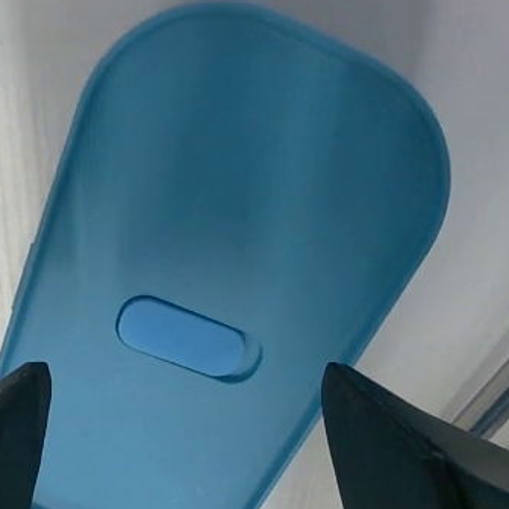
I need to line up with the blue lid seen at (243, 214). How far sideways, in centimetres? Just about 1.6 cm to the right.
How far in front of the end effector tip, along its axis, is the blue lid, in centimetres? Around 4.2 cm to go.
